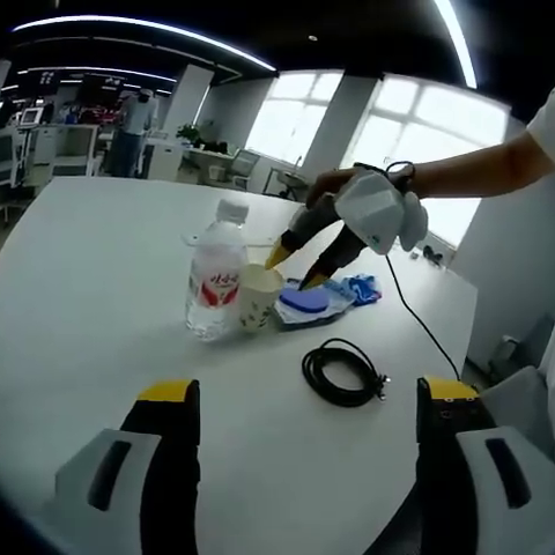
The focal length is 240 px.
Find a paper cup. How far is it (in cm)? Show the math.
Location: (261, 283)
Opposite edges: (242, 325), (265, 269)
Apparent span = √((265 − 242)² + (325 − 269)²) = 61 px
Actual span ≈ 8.4 cm
Depth = focal length × actual span / apparent span = 240 × 8.4 / 61 = 33.0 cm
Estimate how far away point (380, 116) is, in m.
2.516
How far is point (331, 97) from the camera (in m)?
2.883
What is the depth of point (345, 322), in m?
0.458
